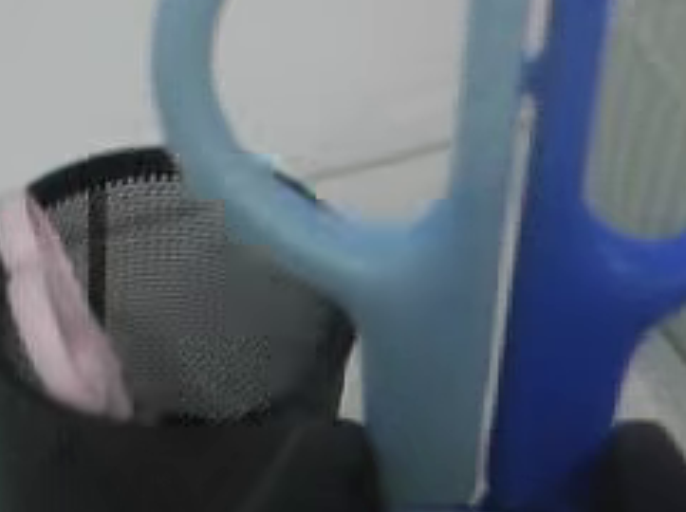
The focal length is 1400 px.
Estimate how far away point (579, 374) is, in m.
0.11
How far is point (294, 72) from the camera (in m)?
0.53
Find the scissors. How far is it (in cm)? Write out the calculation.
Pixel: (417, 283)
Endpoints: (170, 140), (509, 175)
Span in pixels = sqrt((509 - 170)^2 + (175 - 140)^2) = 341 px
Real span: about 2.6 cm
Depth = focal length * real span / span in pixels = 1400 * 2.6 / 341 = 10.7 cm
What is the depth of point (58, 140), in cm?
47.7
